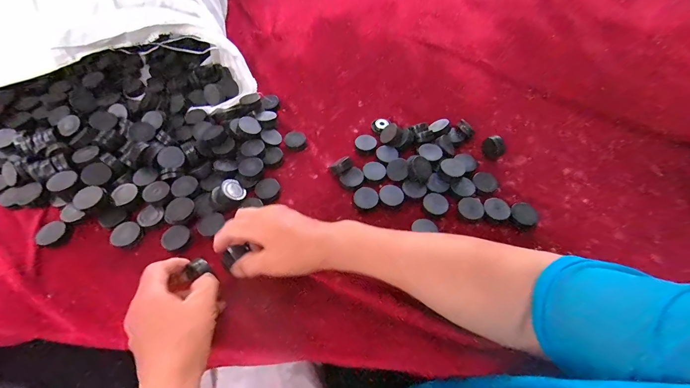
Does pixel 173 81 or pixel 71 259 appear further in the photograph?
pixel 173 81

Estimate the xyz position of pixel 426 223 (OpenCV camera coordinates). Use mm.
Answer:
(102, 37, 369)

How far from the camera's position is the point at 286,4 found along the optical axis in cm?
69.2

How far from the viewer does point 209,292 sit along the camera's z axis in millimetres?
276

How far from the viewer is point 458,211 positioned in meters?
0.382

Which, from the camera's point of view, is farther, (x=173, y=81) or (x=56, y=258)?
(x=173, y=81)

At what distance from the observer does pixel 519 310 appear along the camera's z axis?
0.278 m

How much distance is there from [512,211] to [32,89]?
0.723m

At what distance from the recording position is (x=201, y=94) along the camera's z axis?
486mm

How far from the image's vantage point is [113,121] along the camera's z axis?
0.428m

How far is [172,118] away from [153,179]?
117mm

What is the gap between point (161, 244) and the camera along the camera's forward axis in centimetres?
35.6

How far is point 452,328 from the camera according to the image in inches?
12.17

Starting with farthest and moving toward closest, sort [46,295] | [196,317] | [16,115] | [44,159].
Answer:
[16,115] > [44,159] > [46,295] > [196,317]

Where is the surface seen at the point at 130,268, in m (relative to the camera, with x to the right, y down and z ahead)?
(-0.248, 0.087, 0.342)

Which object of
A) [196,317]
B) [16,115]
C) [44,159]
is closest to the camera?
[196,317]

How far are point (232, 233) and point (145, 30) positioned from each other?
1.096 feet

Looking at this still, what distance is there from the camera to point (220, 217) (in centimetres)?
37.6

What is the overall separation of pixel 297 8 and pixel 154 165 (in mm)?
501

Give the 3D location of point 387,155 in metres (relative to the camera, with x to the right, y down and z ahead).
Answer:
(0.063, -0.056, 0.430)

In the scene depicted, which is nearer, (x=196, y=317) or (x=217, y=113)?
(x=196, y=317)

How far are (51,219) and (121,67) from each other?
0.963 ft

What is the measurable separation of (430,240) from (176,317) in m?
0.247
